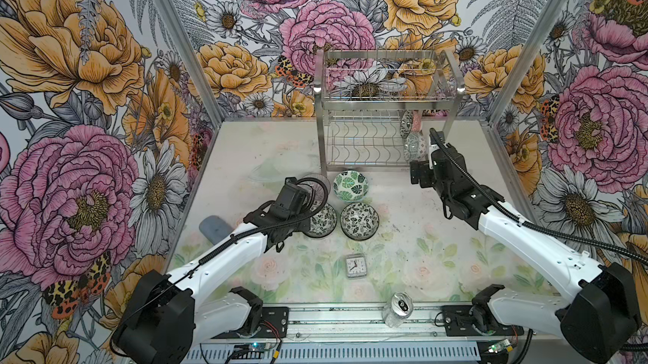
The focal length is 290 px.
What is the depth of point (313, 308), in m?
0.787
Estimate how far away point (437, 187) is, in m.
0.671
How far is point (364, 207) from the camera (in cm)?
89.7
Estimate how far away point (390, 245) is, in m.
0.890
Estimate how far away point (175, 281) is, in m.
0.434
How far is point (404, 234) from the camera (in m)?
0.921
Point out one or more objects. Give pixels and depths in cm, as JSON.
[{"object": "green leaf print bowl", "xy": [348, 186], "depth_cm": 100.6}, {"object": "black white patterned bowl", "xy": [359, 221], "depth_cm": 90.5}, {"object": "small square alarm clock", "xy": [355, 263], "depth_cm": 83.1}, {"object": "silver drink can", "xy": [401, 304], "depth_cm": 65.8}]
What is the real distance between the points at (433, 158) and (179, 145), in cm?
82.7
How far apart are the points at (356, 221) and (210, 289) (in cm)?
50.5
